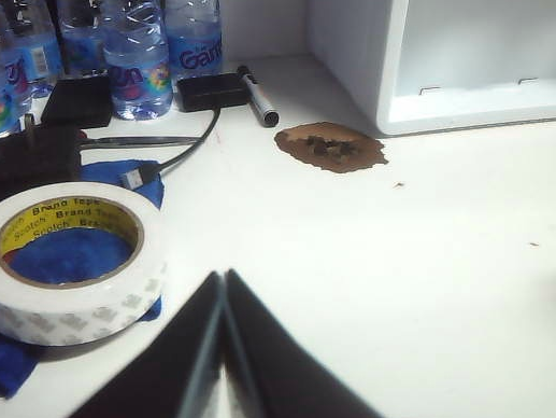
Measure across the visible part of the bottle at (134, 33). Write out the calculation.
Real span ≈ 6.2 cm
Edges: (105, 36), (164, 31)
Apparent span = √((164 − 105)² + (36 − 31)²) = 59 px
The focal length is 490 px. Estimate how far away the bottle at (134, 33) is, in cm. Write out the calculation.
Depth = focal length × real span ÷ apparent span = 490 × 6.2 ÷ 59 = 51.5 cm
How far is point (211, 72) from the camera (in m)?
0.621
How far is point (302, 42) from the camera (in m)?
0.689
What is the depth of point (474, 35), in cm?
47.3
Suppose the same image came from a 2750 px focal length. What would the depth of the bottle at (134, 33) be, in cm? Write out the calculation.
Depth = focal length × real span ÷ apparent span = 2750 × 6.2 ÷ 59 = 289.0 cm
